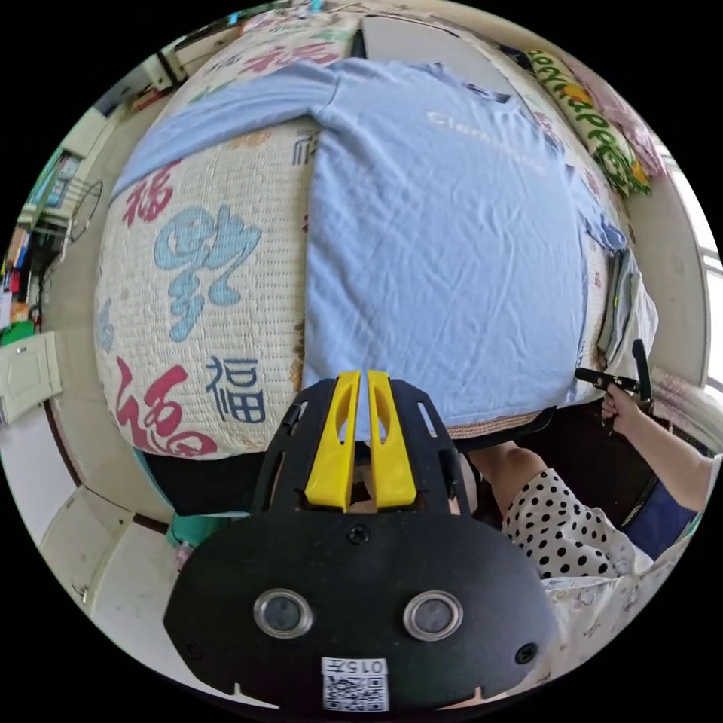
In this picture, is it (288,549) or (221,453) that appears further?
(221,453)

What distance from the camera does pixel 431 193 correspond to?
21.6 centimetres

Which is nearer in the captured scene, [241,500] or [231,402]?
[231,402]

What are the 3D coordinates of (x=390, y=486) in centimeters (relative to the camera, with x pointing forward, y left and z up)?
(6.5, -0.8, -4.0)

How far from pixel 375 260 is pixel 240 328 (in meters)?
0.18

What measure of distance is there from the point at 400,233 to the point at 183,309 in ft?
0.95

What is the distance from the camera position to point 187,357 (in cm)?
21.7

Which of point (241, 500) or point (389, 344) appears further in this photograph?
point (241, 500)

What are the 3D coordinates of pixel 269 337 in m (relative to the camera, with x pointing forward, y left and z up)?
(0.241, 0.117, 0.037)

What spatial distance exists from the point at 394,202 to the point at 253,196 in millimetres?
182

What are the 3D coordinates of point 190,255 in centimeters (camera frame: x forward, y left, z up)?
(19.5, 23.0, 14.7)

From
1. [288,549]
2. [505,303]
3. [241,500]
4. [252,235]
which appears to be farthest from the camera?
[241,500]

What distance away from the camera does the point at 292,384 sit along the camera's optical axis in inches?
10.07

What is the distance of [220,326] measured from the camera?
0.22m

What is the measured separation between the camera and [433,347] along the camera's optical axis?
10.41 inches

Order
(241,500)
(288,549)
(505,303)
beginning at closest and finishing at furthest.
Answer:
(288,549) < (505,303) < (241,500)

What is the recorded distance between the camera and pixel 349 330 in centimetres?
24.3

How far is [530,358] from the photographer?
30.3cm

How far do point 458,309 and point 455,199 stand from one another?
16.0 cm

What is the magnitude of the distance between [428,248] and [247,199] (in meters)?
0.24

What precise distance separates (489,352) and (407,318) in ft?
0.47

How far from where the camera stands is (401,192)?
21.0 cm

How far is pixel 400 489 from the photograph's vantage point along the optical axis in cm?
6.3
